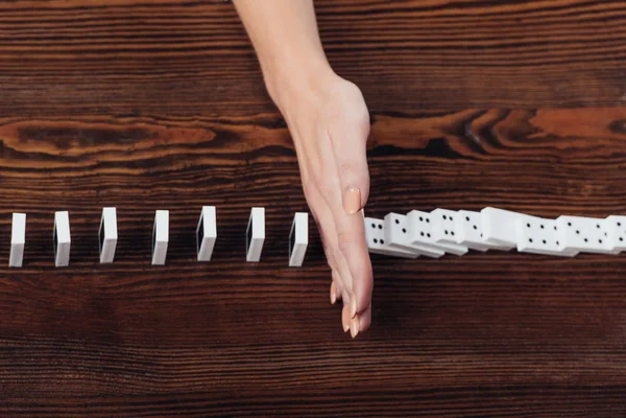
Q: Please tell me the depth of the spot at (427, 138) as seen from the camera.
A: 104.0 cm
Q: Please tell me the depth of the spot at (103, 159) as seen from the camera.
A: 100.0 cm
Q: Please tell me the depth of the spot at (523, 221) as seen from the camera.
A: 100.4 cm
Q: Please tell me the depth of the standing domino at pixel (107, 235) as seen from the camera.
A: 95.5 cm
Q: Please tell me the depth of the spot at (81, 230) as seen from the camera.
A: 98.3 cm
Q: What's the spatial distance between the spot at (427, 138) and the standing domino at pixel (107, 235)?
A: 21.4 cm
